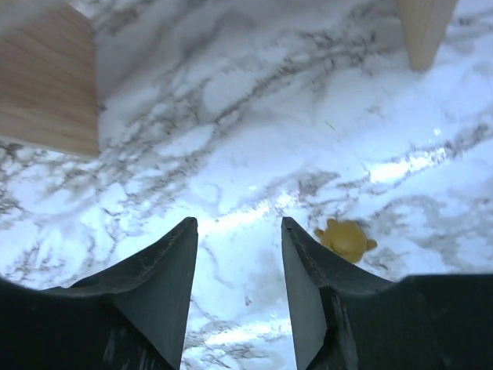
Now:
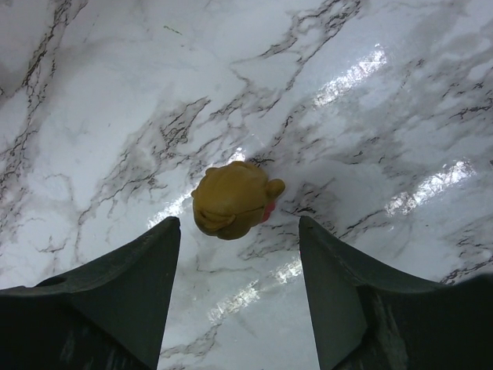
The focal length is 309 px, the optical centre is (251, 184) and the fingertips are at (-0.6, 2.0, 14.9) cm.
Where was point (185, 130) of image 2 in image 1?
[316, 188]
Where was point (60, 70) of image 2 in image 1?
[244, 122]
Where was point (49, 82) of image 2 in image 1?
[233, 126]
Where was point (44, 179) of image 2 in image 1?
[202, 184]
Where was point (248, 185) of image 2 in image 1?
[358, 238]
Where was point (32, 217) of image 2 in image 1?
[182, 205]
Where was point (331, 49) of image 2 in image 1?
[431, 174]
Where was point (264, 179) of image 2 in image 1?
[367, 238]
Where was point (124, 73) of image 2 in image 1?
[287, 138]
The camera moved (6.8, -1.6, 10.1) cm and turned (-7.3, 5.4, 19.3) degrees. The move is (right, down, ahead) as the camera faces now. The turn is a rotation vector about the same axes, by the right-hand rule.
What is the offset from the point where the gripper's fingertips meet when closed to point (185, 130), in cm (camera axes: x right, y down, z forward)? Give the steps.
Match in image 1: (316, 188)
Lens distortion: small
Corrected for the turn = (316, 188) rotated by (7.3, -5.4, -19.3) degrees = (278, 133)
Parallax in x = 278 - 185 = 93 px
Pixels from centre = 278 - 251 = 27 px
Depth = (focal length · move right - pixels from centre · move ahead) / parallax = (309 · 6.8 - 27 · 10.1) / 93 = (2101.2 - 272.7) / 93 = 1828.5 / 93 = 19.7 cm
Right of the camera = (x - centre x) · depth / focal length = (185 - 251) · 19.7 / 309 = -4.2 cm
Down from the camera = (y - centre y) · depth / focal length = (130 - 184) · 19.7 / 309 = -3.4 cm
From the fingertips = (right, down, depth) - fingertips = (-4.2, -3.4, 19.7) - (-0.6, 2.0, 14.9) = (-3.6, -5.4, 4.8) cm
Between the fingers? no
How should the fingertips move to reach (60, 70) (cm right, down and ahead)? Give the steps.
Match in image 1: (244, 122)
Lens distortion: small
Corrected for the turn = (244, 122) rotated by (7.3, -5.4, -19.3) degrees = (187, 91)
Parallax in x = 187 - 60 = 127 px
Pixels from centre = 187 - 251 = -64 px
Depth = (focal length · move right - pixels from centre · move ahead) / parallax = (309 · 6.8 - (-64) · 10.1) / 127 = (2101.2 - (-646.4)) / 127 = 2747.6 / 127 = 21.6 cm
Right of the camera ≈ -13.5 cm
Down from the camera ≈ -8.1 cm
From the fingertips = (right, down, depth) - fingertips = (-13.5, -8.1, 21.6) - (-0.6, 2.0, 14.9) = (-12.9, -10.1, 6.7) cm
Between the fingers? no
